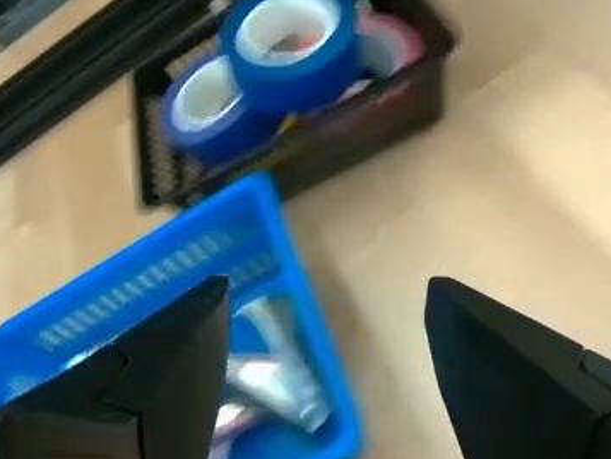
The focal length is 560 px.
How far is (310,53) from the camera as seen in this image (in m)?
0.231

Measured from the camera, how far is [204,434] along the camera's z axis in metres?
0.086

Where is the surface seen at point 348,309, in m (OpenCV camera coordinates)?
(0.018, 0.034, 0.244)

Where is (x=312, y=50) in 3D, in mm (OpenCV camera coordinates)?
(3, -76, 233)

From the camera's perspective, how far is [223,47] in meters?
0.242

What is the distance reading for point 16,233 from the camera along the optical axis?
1.232ft

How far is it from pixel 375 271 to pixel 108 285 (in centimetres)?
11.8

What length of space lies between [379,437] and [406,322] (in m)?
0.046

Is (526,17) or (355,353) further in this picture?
(526,17)

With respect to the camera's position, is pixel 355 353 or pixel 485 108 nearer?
pixel 355 353

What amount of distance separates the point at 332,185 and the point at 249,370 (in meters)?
0.105

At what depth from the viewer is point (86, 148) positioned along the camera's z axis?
39.0cm

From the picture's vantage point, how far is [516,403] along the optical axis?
76 millimetres

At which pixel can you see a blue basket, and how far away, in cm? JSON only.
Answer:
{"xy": [331, 353], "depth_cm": 17.7}

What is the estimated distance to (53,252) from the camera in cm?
34.8

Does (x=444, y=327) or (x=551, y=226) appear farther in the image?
(x=551, y=226)

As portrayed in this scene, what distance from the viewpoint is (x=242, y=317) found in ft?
0.769

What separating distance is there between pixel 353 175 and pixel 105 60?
0.795 ft
